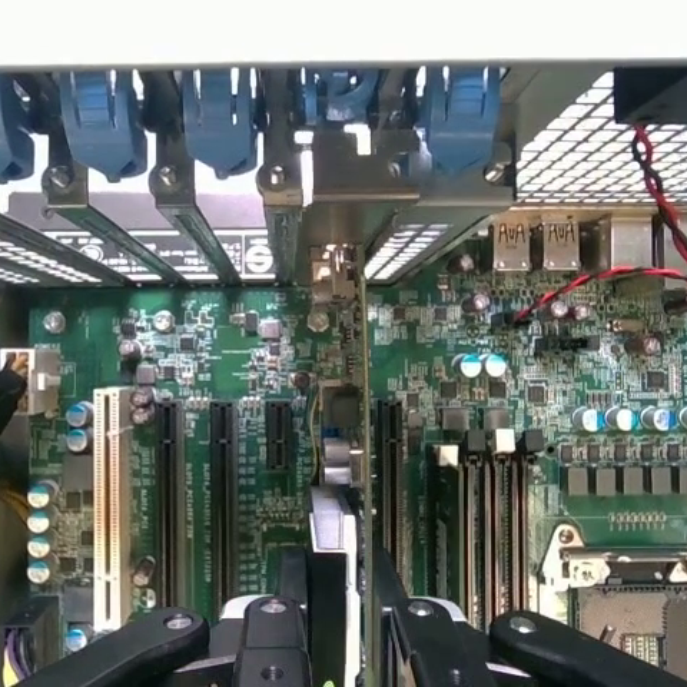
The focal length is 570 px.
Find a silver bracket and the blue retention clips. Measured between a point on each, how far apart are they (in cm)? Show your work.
Silver bracket: at (365, 168), depth ≈ 10.5 cm
Blue retention clips: at (221, 115), depth ≈ 9.2 cm
Difference in the image plane ≈ 2.6 cm
Depth difference = 10.5 - 9.2 = 1.3 cm
Distance = sqrt(difference in the image plane^2 + depth difference^2) = sqrt(2.6^2 + 1.3^2) = 2.9 cm
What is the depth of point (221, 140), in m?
0.094
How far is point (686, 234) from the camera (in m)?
0.186
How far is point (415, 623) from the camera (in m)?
0.101
